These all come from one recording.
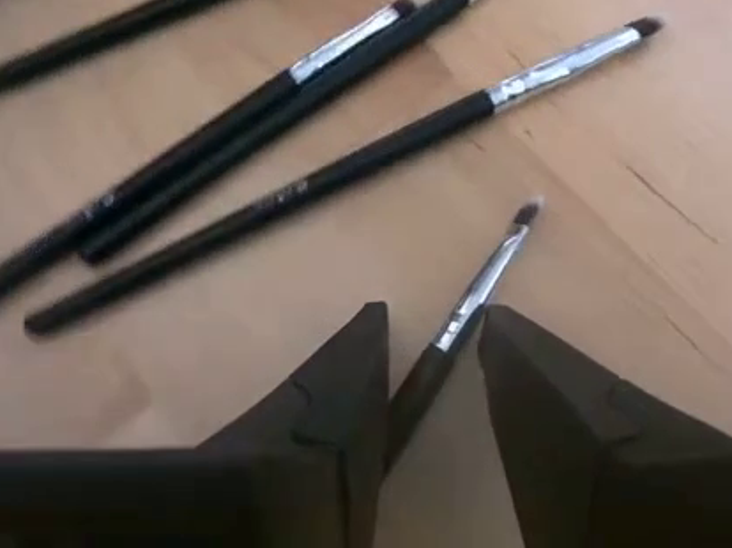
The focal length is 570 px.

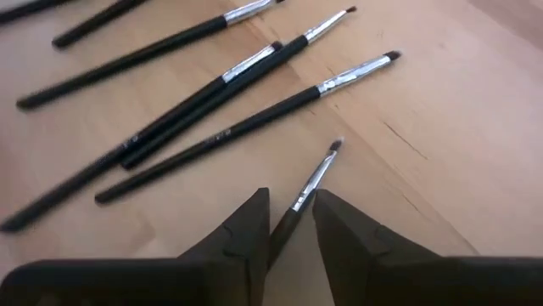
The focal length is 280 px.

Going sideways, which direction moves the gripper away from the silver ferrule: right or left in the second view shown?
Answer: Left
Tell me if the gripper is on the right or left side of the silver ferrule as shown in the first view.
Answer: Left
